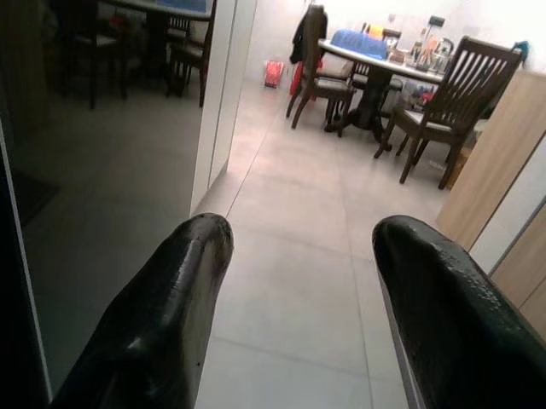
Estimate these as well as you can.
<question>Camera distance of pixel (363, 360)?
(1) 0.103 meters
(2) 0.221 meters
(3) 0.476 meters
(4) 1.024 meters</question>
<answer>4</answer>
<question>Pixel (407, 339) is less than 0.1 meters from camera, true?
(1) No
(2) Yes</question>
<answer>2</answer>
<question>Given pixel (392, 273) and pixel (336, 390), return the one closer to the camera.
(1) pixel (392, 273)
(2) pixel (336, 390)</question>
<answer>1</answer>
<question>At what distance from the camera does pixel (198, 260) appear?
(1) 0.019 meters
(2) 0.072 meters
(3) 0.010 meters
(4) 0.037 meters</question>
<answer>2</answer>
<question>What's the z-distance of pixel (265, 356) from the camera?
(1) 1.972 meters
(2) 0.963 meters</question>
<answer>2</answer>
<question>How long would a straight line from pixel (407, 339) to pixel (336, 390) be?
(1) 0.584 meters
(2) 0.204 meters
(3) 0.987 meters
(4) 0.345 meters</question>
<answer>3</answer>
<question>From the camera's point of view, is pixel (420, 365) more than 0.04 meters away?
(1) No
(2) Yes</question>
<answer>2</answer>
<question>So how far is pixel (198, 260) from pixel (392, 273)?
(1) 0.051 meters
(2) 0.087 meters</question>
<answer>1</answer>
